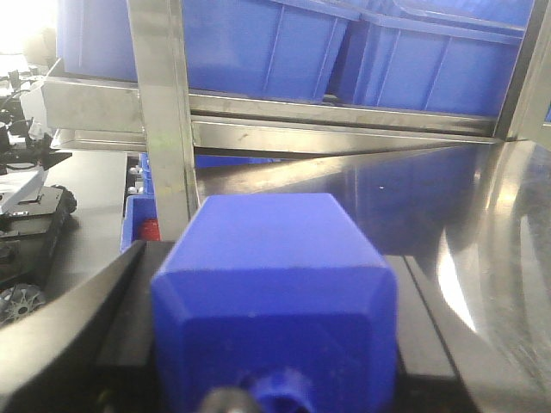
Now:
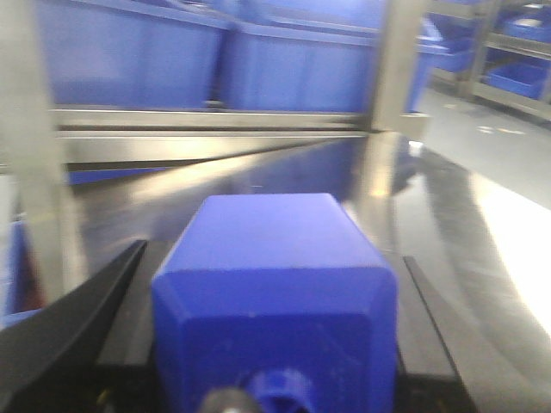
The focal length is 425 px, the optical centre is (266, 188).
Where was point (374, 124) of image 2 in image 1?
[510, 131]
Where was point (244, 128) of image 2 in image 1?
[362, 125]
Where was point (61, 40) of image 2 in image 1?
[200, 28]
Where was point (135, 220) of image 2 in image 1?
hidden
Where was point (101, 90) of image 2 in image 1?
[228, 79]
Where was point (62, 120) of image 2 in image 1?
[194, 105]
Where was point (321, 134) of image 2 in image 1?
[445, 137]
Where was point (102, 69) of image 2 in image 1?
[233, 58]
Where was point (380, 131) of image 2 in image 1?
[515, 139]
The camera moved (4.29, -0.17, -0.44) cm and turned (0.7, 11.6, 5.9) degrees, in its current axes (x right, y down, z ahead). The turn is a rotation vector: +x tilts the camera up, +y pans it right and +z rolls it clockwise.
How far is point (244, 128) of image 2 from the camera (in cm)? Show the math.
Same point in image 1: (362, 125)
Lens distortion: small
Corrected for the turn = (362, 125) rotated by (-0.7, -11.6, -5.9) degrees = (268, 127)
Shift in x = 268 - 244 = 24 px
Pixels from centre = 268 - 266 = 2 px
Depth = (focal length * move right - pixels from centre * move ahead) / shift = (425 * 4.29 - 2 * (-0.44)) / 24 = (1823.25 - (-0.88)) / 24 = 1824.13 / 24 = 76.0 cm
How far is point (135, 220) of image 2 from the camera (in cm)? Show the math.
Same point in image 1: hidden, so can't triangulate
Estimated depth: about 53.2 cm
